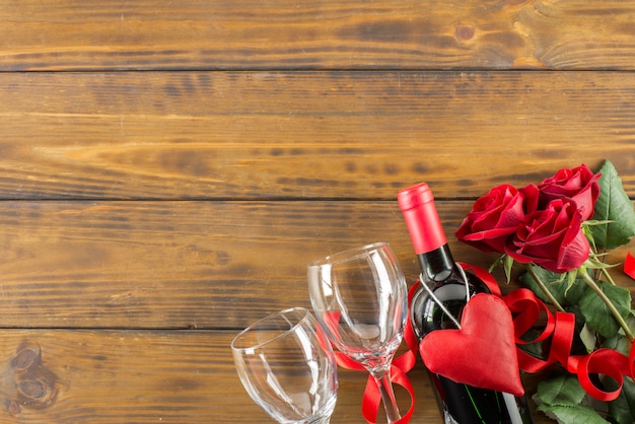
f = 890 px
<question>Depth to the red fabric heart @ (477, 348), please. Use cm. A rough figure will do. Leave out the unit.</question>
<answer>100</answer>
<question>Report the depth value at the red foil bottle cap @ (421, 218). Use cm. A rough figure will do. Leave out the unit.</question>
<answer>99</answer>
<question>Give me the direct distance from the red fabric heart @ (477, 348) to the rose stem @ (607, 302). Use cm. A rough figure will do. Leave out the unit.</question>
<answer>18</answer>
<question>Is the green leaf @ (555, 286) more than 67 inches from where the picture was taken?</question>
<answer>Nope.</answer>
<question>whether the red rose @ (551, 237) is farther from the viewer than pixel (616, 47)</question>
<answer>Nope.</answer>
